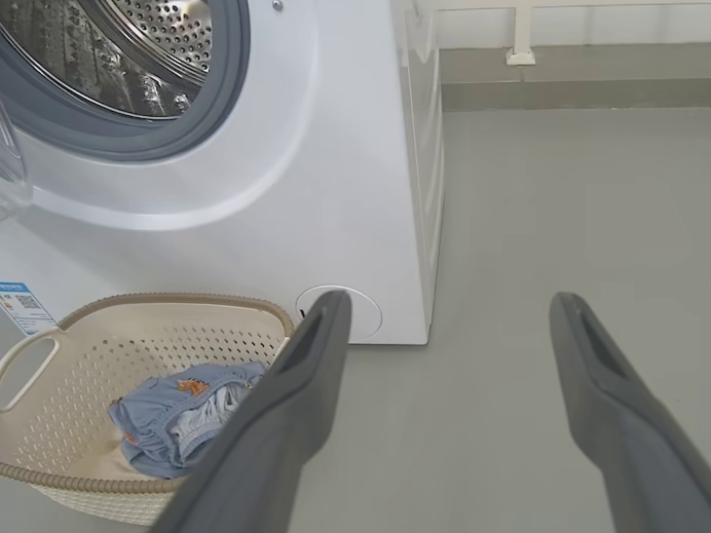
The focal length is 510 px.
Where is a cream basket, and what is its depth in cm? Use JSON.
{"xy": [76, 388], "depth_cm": 55.4}
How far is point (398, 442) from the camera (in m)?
0.550
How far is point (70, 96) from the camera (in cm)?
51.8
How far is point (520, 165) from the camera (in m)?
0.960
